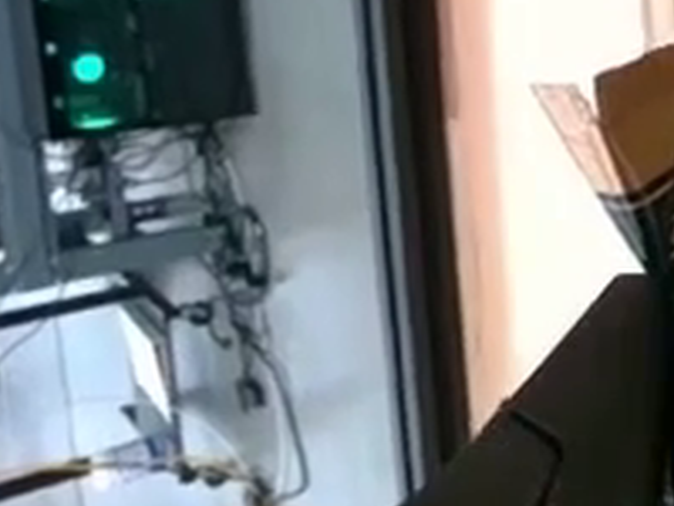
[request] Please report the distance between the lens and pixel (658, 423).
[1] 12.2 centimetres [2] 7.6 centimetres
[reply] 2
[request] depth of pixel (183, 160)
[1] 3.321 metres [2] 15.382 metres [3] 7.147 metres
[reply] 1
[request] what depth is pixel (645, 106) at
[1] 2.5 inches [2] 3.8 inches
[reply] 2
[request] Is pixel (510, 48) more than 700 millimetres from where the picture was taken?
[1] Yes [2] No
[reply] 2
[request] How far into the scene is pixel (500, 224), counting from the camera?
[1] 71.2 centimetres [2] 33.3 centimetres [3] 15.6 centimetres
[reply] 2
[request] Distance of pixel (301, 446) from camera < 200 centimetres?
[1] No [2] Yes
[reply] 1
